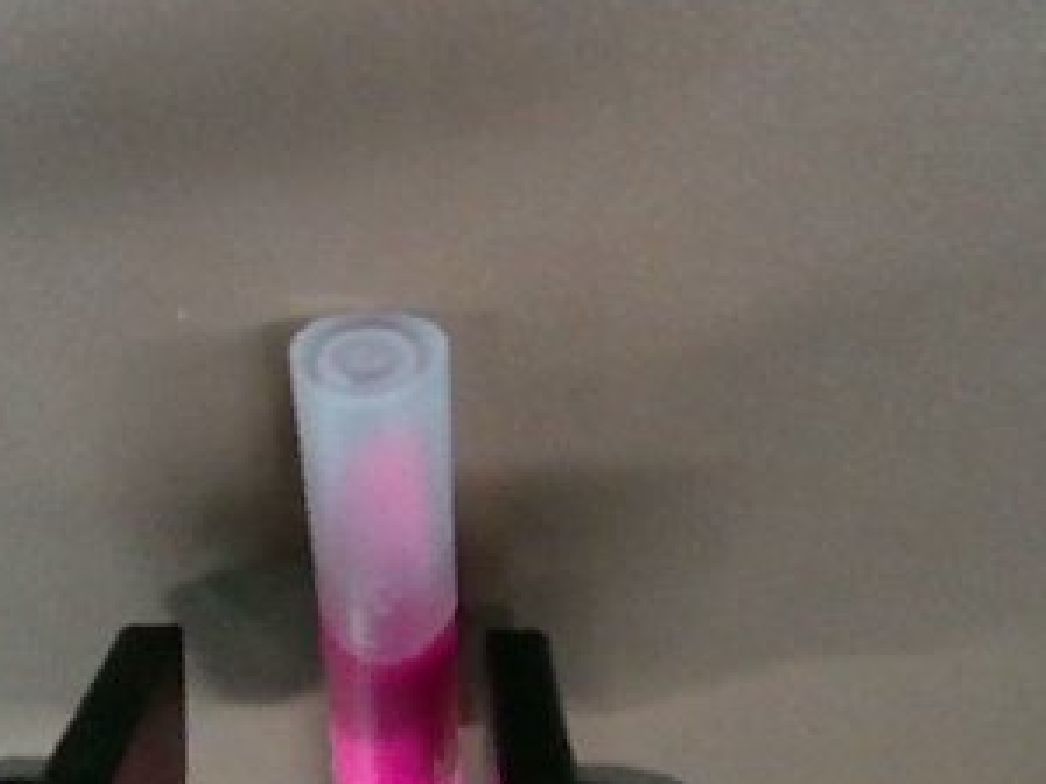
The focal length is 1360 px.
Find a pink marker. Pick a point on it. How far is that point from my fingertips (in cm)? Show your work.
Where the fingertips would meet: at (327, 762), depth ≈ 16.4 cm
Pink marker: at (369, 372), depth ≈ 13.6 cm
Ahead = object depth - fingertip depth = 13.6 - 16.4 = -2.8 cm
Right of the fingertips ≈ 0.6 cm
Down from the fingertips ≈ -5.0 cm
Straight-line distance = sqrt(ahead^2 + right^2 + down^2) = sqrt((-2.8)^2 + 0.6^2 + (-5.0)^2) = 5.8 cm
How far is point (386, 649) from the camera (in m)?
0.15
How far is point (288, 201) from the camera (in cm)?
13.3
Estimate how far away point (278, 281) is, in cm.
13.8
